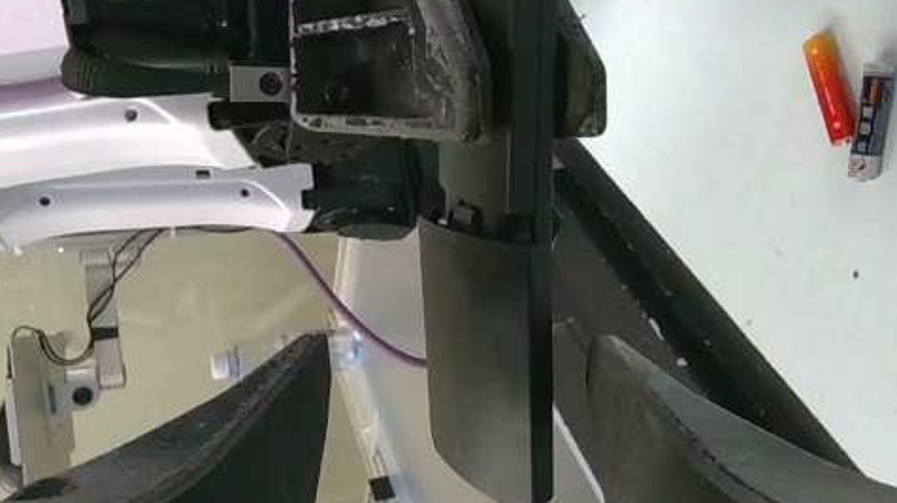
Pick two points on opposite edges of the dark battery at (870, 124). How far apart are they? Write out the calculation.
True span ≈ 4.2 cm
Endpoints: (862, 180), (881, 63)
Span in pixels = √((881 - 862)² + (180 - 63)²) = 119 px
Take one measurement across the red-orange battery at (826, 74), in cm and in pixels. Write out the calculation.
True span ≈ 4.2 cm
Endpoints: (816, 36), (845, 139)
Span in pixels = √((845 - 816)² + (139 - 36)²) = 107 px
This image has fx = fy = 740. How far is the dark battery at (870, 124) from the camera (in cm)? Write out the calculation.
Depth = focal length · true span / span in pixels = 740 · 4.2 / 119 = 26.1 cm
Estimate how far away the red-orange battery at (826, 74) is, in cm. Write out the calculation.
Depth = focal length · true span / span in pixels = 740 · 4.2 / 107 = 29.0 cm
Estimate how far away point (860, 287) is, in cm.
28.2
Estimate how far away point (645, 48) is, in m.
0.386
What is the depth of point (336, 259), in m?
1.022
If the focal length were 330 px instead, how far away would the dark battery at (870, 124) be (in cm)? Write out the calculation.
Depth = focal length · true span / span in pixels = 330 · 4.2 / 119 = 11.6 cm
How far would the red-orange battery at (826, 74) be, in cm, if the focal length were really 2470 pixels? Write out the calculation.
Depth = focal length · true span / span in pixels = 2470 · 4.2 / 107 = 97.0 cm
